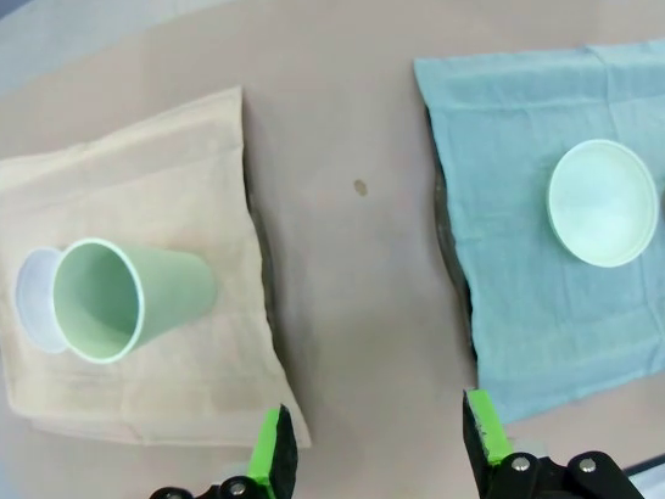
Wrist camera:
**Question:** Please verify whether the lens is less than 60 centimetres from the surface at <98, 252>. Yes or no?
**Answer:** Yes

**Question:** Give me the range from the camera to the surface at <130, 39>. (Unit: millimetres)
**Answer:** Around 423 millimetres

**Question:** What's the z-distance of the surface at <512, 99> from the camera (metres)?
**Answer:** Around 0.405 metres

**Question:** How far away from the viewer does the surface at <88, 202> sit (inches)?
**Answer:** Around 16.2 inches

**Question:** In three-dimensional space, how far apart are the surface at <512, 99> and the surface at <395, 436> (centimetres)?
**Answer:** Around 36.6 centimetres

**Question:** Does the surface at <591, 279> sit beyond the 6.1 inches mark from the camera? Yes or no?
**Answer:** Yes

